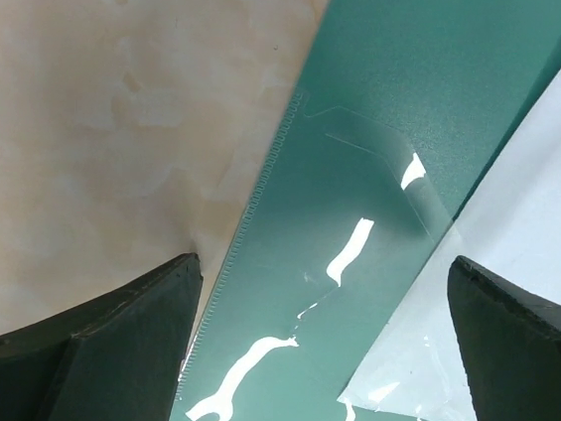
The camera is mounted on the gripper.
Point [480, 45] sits 13.3 cm from the camera.
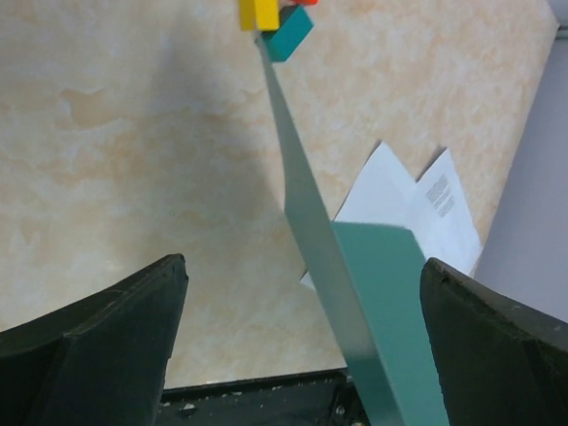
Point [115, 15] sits 31.3 cm from the camera.
